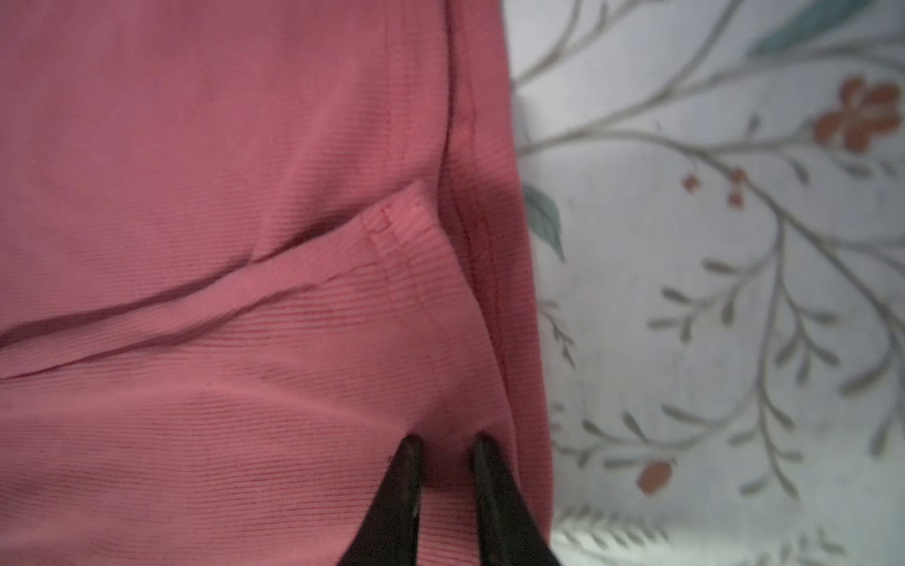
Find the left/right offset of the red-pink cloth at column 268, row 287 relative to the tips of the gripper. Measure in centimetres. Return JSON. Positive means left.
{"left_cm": 5.2}
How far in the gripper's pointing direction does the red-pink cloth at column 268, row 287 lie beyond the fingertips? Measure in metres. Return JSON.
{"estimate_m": 0.021}
